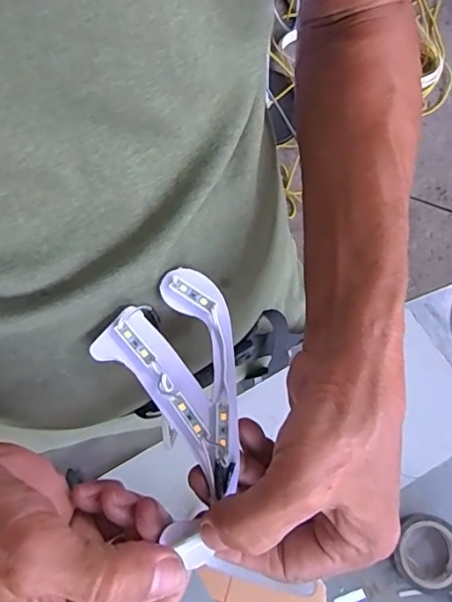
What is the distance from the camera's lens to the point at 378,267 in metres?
0.240

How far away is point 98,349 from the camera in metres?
0.252

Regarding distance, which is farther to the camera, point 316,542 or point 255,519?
point 316,542

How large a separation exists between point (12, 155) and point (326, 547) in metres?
0.218

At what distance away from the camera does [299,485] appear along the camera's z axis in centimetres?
19.8

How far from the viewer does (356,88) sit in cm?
28.2

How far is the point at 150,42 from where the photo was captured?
7.68 inches

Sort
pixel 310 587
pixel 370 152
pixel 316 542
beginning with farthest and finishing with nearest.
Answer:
pixel 310 587 → pixel 370 152 → pixel 316 542

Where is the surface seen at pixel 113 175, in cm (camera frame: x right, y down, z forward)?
(-5.3, -6.0, 23.6)

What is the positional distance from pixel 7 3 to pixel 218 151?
119mm

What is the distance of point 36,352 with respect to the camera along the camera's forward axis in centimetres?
25.7

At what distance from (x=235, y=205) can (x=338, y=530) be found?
0.554 feet

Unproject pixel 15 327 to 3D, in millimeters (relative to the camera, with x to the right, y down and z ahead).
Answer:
(-100, 12, 240)

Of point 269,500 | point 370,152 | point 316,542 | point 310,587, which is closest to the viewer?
point 269,500

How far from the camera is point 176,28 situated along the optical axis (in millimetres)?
200

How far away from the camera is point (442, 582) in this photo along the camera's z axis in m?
0.406

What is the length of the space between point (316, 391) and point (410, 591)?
0.299m

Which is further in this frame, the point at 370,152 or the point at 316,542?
the point at 370,152

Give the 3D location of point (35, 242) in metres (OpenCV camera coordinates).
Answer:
(-0.091, -0.028, 0.241)

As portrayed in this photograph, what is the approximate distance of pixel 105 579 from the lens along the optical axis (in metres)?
0.197

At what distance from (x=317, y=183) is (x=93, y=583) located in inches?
8.83

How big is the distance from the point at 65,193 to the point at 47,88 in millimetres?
57

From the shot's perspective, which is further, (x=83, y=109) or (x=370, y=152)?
(x=370, y=152)
